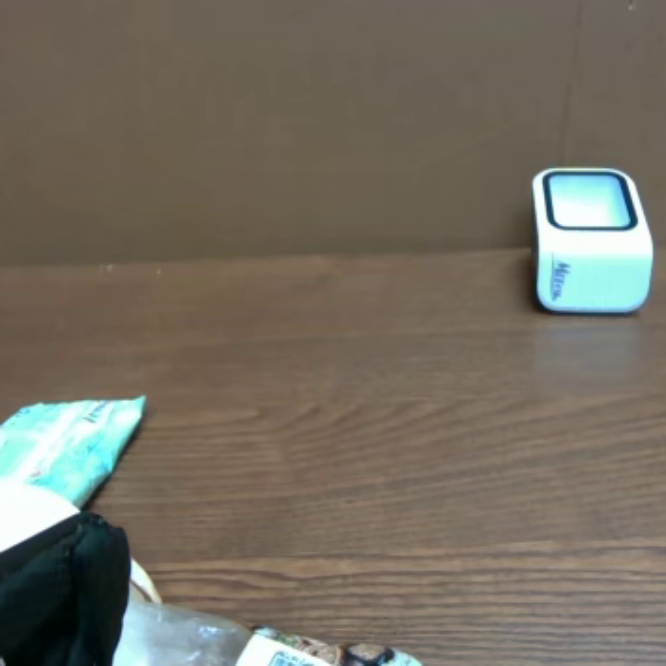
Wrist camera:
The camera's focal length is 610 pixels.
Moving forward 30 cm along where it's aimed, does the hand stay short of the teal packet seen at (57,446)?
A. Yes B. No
B
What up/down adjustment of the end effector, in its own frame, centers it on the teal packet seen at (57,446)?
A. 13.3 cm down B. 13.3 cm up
A
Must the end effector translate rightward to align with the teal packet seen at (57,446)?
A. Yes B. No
B
